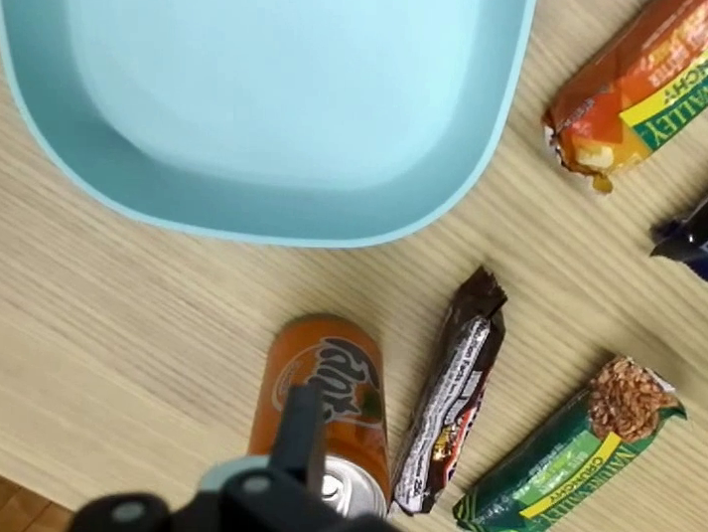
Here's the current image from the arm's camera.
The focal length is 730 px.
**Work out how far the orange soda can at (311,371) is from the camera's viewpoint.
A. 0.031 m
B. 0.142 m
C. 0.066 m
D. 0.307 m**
D

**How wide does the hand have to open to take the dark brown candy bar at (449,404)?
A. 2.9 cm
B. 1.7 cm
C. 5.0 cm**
A

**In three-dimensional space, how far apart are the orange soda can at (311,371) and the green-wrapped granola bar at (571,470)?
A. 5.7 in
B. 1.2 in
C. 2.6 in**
A

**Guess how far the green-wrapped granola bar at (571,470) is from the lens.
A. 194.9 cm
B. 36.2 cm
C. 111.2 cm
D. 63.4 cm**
B

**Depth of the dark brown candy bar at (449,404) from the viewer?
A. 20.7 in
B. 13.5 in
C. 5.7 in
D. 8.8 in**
B

